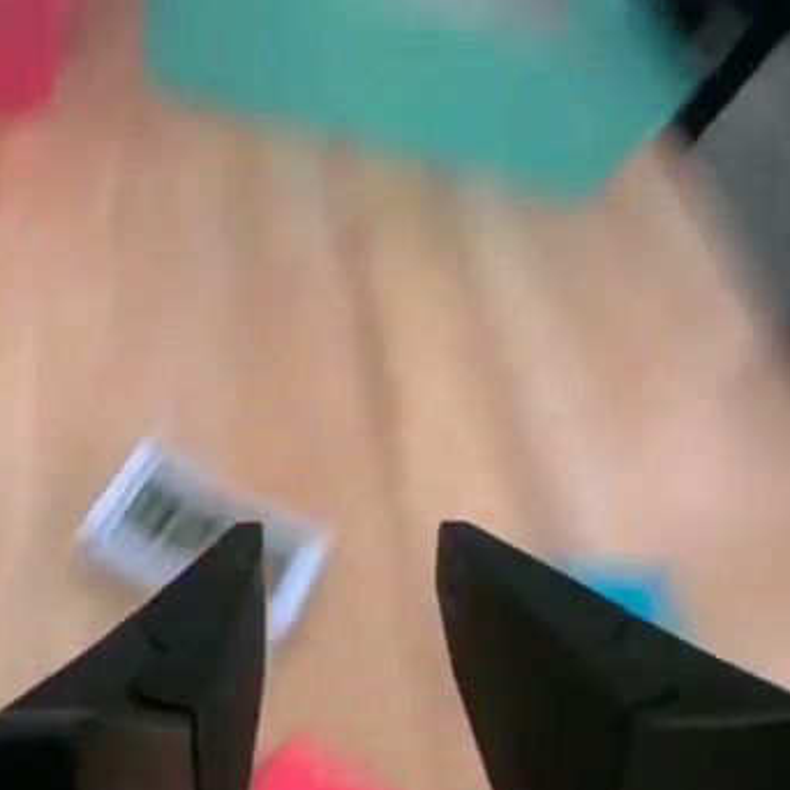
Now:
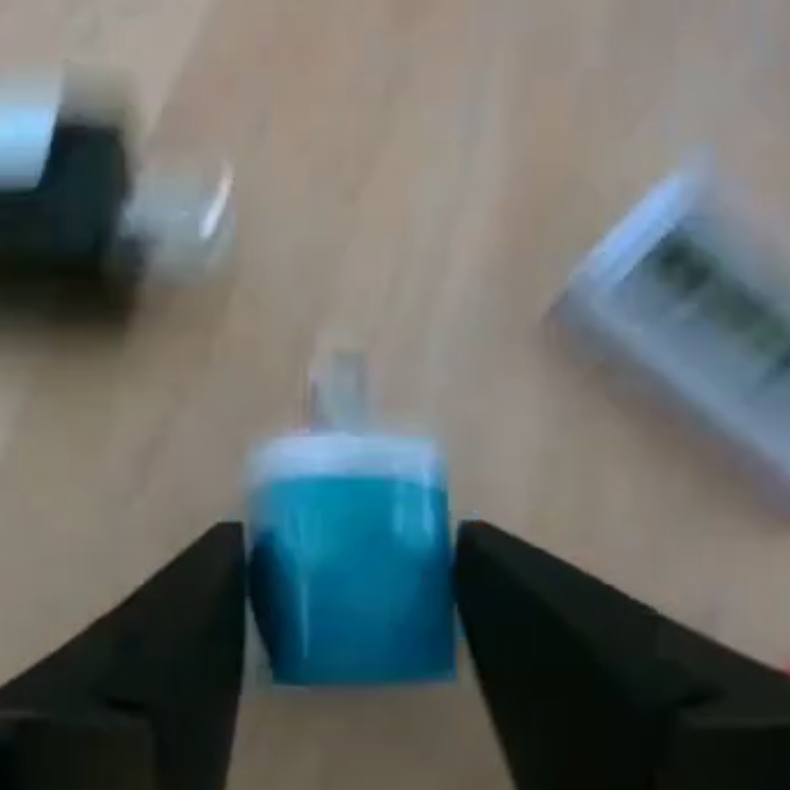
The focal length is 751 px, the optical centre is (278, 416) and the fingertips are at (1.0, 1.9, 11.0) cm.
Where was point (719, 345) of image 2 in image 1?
[185, 558]
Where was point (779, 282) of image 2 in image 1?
[222, 508]
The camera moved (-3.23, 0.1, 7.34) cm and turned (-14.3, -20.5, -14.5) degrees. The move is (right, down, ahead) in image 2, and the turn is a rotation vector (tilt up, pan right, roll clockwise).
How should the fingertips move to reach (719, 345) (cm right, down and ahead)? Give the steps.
Same point in image 1: (185, 558)
Lens distortion: small
Corrected for the turn = (185, 558) rotated by (14.3, 20.5, 14.5) degrees = (446, 376)
Shift in x = 446 - 719 = -273 px
Pixels from centre = 446 - 278 = 168 px
Depth = (focal length × move right - pixels from centre × move ahead) / shift = (751 × (-3.23) - 168 × 7.34) / (-273) = (-2425.73 - 1233.12) / (-273) = -3658.85 / (-273) = 13.4 cm
Right of the camera = (x - centre x) × depth / focal length = (719 - 278) × 13.4 / 751 = 7.9 cm
Down from the camera = (y - centre y) × depth / focal length = (345 - 416) × 13.4 / 751 = -1.3 cm
Offset = (right, down, depth) - fingertips = (7.9, -1.3, 13.4) - (1.0, 1.9, 11.0) = (6.9, -3.2, 2.4) cm
Is that point where the fingertips would close? no
